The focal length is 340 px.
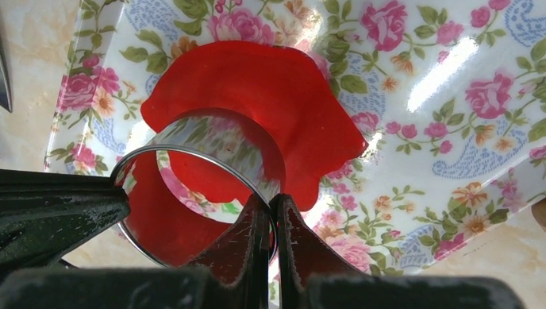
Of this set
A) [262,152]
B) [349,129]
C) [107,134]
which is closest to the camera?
[262,152]

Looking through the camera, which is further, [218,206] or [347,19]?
[218,206]

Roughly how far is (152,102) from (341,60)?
0.341ft

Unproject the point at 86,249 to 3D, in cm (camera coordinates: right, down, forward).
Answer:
(-15.9, 8.0, 29.5)

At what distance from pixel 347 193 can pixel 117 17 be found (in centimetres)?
14.8

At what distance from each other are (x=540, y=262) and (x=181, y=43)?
220 millimetres

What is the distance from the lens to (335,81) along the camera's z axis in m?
0.154

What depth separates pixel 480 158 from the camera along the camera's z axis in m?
0.155

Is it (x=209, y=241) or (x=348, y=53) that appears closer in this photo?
(x=348, y=53)

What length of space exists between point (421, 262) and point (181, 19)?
0.176 metres

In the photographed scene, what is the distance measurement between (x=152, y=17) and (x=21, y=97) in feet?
0.394

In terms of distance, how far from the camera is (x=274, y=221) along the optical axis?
0.393 feet

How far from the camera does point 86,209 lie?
0.120 metres

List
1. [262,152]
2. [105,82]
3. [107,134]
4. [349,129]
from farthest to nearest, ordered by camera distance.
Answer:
[107,134] → [105,82] → [349,129] → [262,152]

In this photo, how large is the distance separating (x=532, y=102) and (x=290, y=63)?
0.102 metres

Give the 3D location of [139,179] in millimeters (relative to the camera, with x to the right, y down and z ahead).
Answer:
(-59, 11, 153)

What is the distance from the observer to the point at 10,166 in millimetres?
262

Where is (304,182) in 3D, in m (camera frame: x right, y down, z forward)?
(0.017, 0.015, 0.183)

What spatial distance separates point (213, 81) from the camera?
16.8 cm

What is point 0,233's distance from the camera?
0.101m

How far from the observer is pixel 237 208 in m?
0.212

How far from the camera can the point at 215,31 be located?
0.159 metres

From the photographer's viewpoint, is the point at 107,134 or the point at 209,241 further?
the point at 107,134
